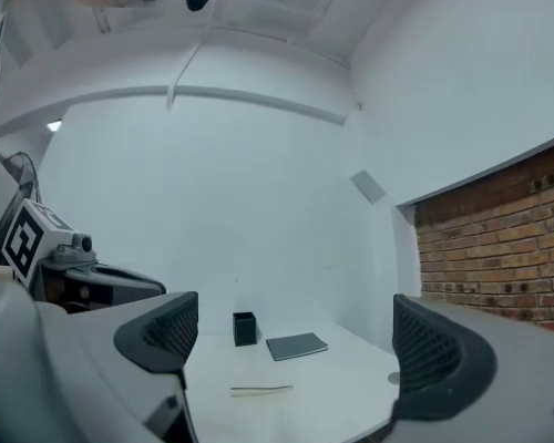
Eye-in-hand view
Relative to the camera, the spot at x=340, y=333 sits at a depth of 712 mm.
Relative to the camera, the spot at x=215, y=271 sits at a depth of 784 mm.
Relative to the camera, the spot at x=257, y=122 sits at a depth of 1012 mm.
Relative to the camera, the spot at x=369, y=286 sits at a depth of 971 mm.
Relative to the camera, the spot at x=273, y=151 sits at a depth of 994 mm.
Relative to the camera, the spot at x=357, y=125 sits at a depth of 1036 mm.
